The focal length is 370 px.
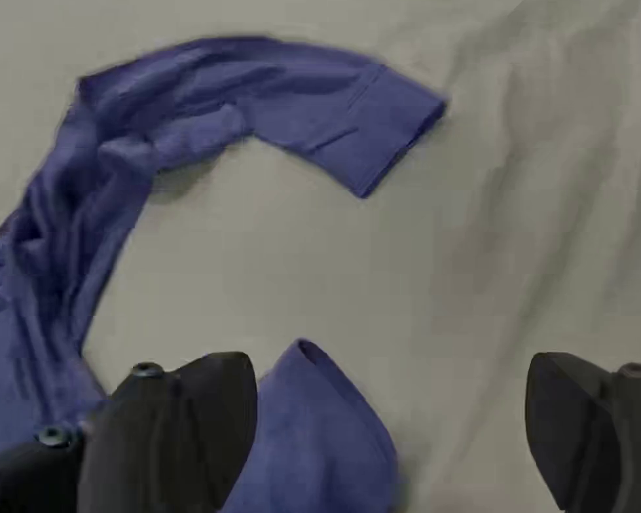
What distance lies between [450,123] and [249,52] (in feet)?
0.52

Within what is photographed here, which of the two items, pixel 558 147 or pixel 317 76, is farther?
pixel 317 76

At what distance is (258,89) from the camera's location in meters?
0.24

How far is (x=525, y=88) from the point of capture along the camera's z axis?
0.21 metres

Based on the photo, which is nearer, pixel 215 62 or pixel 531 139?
pixel 531 139

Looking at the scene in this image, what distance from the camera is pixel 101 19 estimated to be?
0.31m

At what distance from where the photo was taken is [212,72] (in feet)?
0.82

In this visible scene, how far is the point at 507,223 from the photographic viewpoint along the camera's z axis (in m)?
0.18

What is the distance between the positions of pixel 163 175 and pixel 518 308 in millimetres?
221

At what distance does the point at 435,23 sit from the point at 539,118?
0.390 feet

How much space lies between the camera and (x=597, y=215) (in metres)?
0.17

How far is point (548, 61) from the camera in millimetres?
217

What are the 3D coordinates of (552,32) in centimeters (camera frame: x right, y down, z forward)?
(19.1, -18.5, 22.9)

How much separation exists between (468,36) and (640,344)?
0.811ft

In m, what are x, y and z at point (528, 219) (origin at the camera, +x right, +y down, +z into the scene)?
(0.111, -0.017, 0.177)

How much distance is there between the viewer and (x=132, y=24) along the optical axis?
0.29 meters

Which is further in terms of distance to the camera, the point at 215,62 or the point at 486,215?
the point at 215,62

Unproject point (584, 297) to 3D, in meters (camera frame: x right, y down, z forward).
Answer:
(0.133, 0.026, 0.158)

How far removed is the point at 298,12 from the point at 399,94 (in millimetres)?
132

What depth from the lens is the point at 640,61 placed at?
0.684 feet

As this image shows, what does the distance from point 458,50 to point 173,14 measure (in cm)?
26.6
